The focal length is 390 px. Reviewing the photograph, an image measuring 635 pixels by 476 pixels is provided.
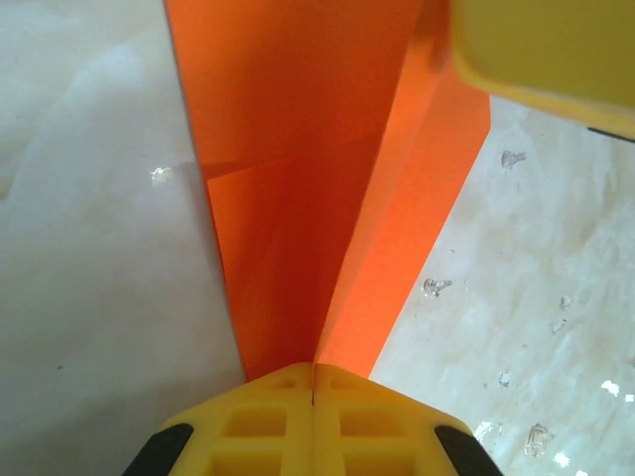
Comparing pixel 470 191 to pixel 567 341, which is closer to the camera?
pixel 470 191

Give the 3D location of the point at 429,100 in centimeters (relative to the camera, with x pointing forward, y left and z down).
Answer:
(10.7, -3.3, -3.9)

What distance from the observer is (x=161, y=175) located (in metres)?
0.074

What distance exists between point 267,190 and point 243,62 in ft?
0.087

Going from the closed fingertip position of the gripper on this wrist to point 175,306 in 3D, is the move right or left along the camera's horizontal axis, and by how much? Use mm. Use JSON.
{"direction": "left", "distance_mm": 28}

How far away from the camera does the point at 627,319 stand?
196 mm

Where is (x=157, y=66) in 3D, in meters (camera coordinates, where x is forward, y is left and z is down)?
(0.071, 0.028, -0.032)

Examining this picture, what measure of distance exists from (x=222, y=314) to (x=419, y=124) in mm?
72

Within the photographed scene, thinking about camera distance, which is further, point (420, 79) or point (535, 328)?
point (535, 328)

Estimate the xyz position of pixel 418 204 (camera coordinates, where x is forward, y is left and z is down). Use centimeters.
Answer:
(11.0, -3.0, -1.0)

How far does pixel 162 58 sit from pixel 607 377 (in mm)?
233

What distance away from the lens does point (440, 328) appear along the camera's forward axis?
0.395ft

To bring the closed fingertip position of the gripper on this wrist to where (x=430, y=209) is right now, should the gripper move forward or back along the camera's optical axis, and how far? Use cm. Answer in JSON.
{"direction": "forward", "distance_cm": 1.9}

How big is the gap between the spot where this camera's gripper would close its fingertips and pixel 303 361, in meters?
0.006

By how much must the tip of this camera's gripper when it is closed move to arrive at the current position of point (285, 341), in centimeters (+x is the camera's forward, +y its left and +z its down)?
(-0.3, 0.7, -1.1)

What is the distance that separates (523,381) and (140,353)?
5.53 inches

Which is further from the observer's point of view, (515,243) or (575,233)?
(575,233)

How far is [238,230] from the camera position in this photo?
8.3cm

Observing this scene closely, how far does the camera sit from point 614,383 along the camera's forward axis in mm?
195

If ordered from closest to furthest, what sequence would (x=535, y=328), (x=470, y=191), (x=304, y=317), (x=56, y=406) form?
(x=56, y=406) → (x=304, y=317) → (x=470, y=191) → (x=535, y=328)

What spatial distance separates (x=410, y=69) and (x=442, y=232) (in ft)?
0.154

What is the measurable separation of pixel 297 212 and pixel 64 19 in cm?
5.5

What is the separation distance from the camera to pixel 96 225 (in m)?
0.069

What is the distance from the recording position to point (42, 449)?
0.068 meters

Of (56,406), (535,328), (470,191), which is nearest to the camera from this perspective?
(56,406)

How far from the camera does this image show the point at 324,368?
8.7 centimetres

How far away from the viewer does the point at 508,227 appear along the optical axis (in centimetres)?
13.4
